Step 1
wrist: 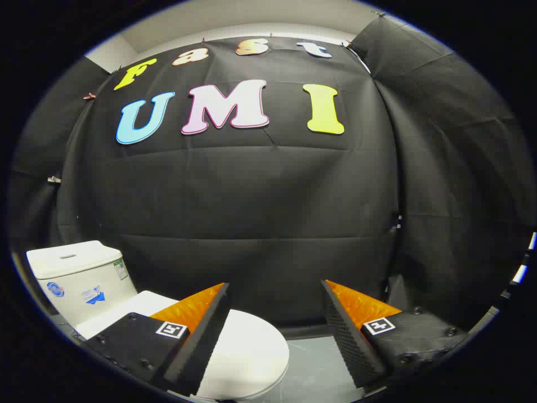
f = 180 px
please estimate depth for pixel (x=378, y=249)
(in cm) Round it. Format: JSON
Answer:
{"estimate_cm": 68}
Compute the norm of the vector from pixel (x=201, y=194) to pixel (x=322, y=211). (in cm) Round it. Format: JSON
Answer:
{"estimate_cm": 46}
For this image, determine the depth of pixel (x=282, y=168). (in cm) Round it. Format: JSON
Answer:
{"estimate_cm": 67}
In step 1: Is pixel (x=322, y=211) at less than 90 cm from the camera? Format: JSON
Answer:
{"estimate": true}
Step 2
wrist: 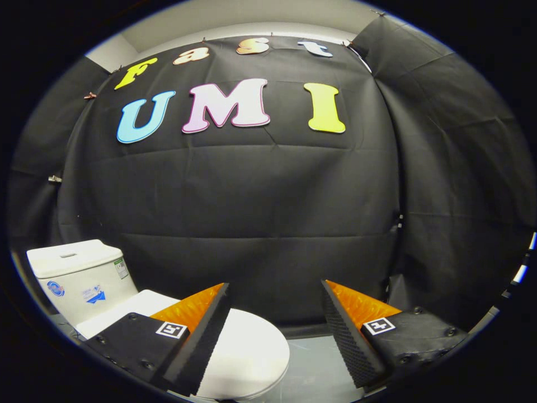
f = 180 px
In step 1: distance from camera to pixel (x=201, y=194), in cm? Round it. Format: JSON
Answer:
{"estimate_cm": 65}
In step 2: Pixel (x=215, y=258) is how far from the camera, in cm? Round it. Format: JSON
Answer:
{"estimate_cm": 64}
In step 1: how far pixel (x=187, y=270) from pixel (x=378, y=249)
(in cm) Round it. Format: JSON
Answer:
{"estimate_cm": 81}
